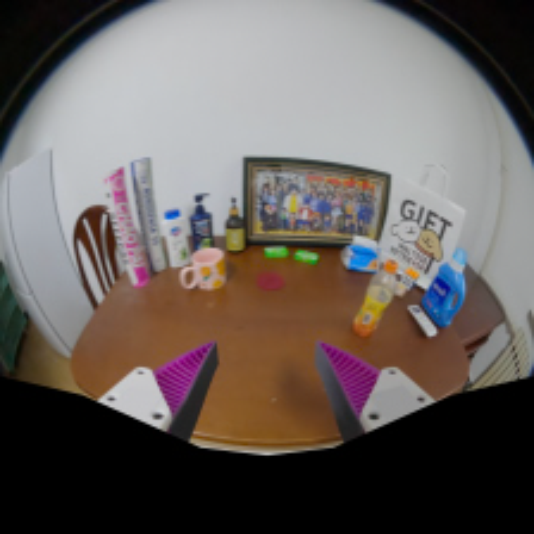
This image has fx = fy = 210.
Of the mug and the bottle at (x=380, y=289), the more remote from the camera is the mug.
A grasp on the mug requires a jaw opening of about 11.8cm.
